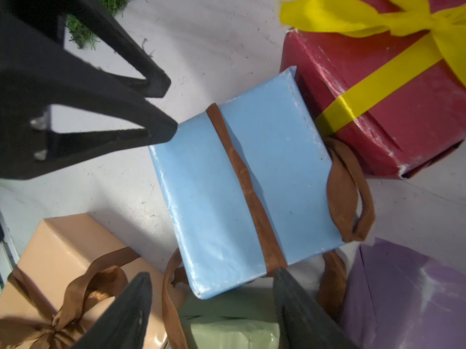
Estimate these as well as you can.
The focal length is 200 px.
the brown ribbon at (101, 284) left-right offset from the jaws:
9.8 centimeters to the left
the dark red box at (417, 125) left-right offset from the jaws:
14.2 centimeters to the right
the brown ribbon at (101, 284) ahead of fingertips along the gripper's axis:
5.1 centimeters
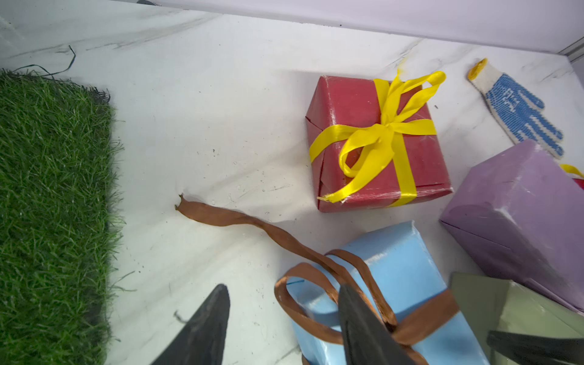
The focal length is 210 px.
the tied yellow bow at (380, 138) left-right offset from the jaws:
9.3 centimeters to the right
the olive green paper-wrapped box at (497, 304) left-right offset from the jaws:
21.7 centimeters to the right
the light blue paper-wrapped box at (392, 250) ahead of fingertips along the gripper's axis:
7.5 centimeters
